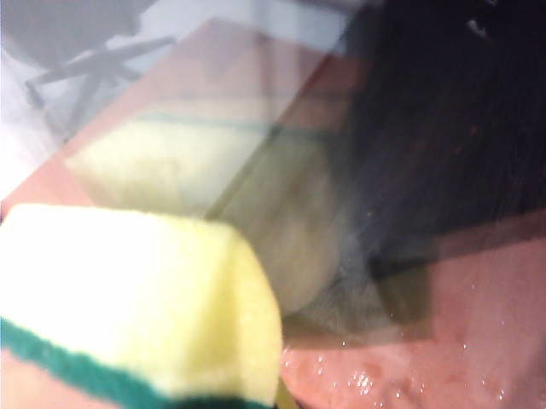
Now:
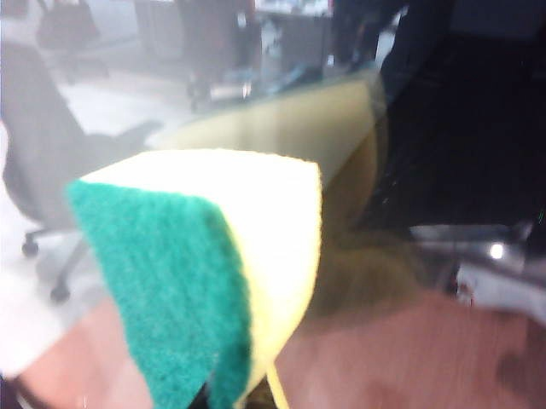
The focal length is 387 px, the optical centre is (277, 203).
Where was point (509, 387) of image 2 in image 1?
out of view
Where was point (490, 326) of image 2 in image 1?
out of view
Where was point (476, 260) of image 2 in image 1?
out of view
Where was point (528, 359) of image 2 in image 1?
out of view
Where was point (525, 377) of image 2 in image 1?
out of view
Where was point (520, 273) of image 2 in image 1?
out of view
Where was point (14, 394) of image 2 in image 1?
out of view
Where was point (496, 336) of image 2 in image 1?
out of view
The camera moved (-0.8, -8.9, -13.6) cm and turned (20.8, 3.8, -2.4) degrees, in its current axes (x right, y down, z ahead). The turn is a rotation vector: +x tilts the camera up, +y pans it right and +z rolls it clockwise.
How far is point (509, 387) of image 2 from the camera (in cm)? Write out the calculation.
Match in image 1: out of view, so can't triangulate
Depth ≈ 56.9 cm
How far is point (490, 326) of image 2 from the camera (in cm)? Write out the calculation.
Match in image 1: out of view, so can't triangulate
Depth ≈ 65.7 cm
